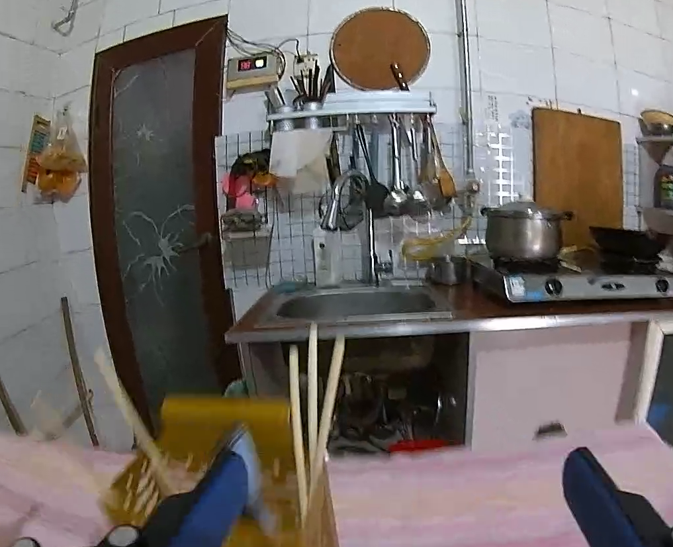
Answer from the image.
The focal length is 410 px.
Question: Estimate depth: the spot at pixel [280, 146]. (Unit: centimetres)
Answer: Somewhere near 130.9 cm.

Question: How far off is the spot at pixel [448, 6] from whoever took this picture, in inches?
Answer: 52.9 in or so.

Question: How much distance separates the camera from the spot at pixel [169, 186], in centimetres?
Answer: Around 153.2 cm.

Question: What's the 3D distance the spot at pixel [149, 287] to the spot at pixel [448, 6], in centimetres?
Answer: roughly 166.3 cm

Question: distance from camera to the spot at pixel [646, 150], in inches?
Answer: It's roughly 53.5 in from the lens.

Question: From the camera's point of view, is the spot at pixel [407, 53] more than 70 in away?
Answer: no

